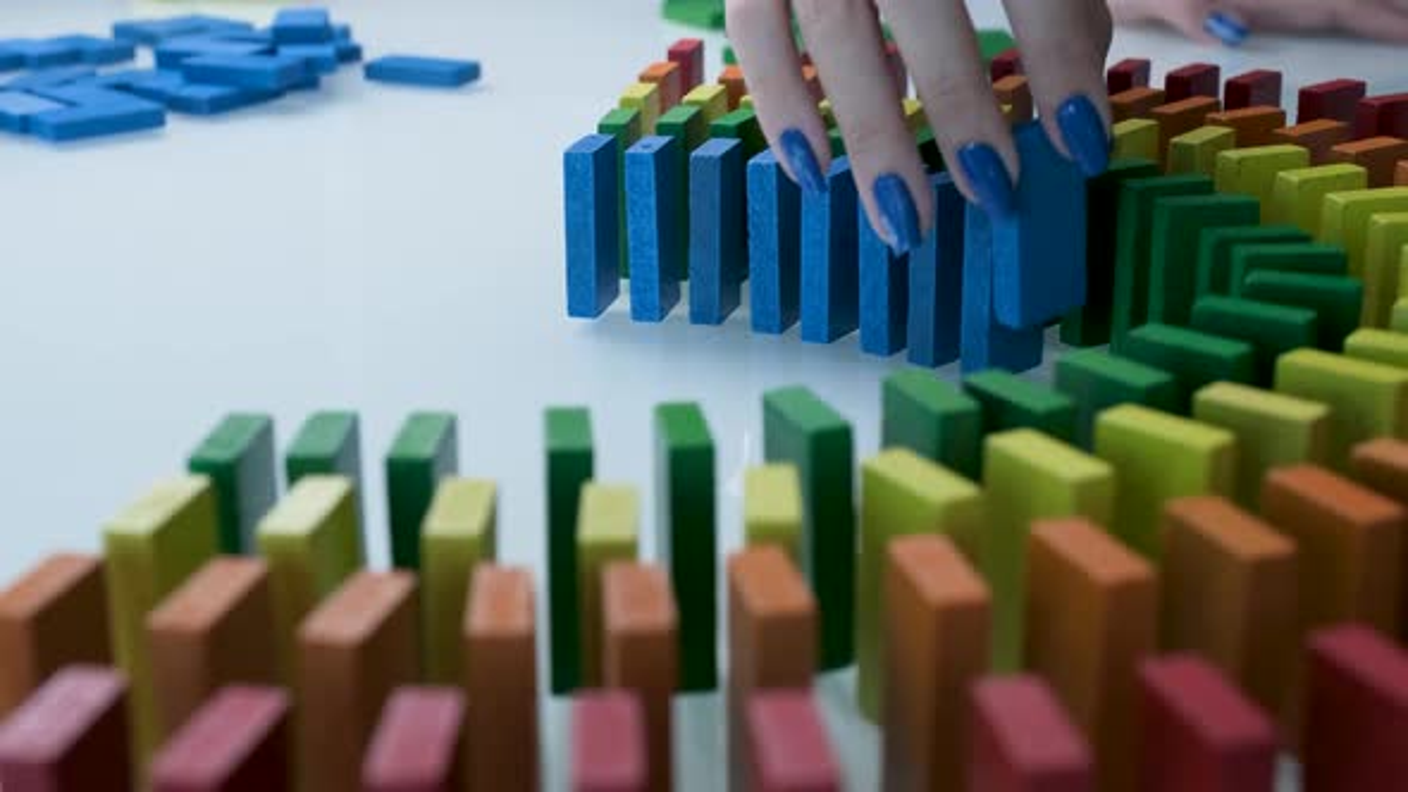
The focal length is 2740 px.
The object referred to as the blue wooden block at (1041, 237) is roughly 45 millimetres long.
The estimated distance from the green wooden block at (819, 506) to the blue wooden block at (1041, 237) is 149 millimetres.
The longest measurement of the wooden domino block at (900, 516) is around 43 millimetres.
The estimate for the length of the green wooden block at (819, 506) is 49 millimetres.
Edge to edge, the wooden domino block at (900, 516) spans 21 millimetres.
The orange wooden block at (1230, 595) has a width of 23 millimetres.
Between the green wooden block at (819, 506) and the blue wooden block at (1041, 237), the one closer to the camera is the green wooden block.
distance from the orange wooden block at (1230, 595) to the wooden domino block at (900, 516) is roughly 57 millimetres
